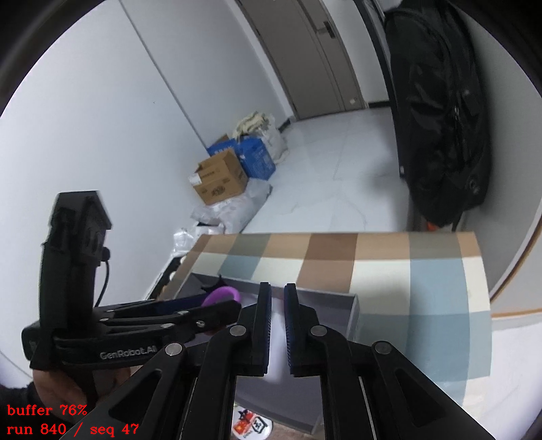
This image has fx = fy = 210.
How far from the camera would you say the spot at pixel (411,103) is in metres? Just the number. 0.218
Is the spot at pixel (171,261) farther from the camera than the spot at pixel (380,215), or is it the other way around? spot at pixel (171,261)
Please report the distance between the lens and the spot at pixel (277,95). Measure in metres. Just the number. 2.003
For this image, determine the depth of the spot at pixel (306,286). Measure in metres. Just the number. 0.223
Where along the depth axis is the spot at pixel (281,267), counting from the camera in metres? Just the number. 0.256
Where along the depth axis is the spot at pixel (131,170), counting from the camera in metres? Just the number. 0.817
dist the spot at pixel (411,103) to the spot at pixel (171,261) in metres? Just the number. 1.180
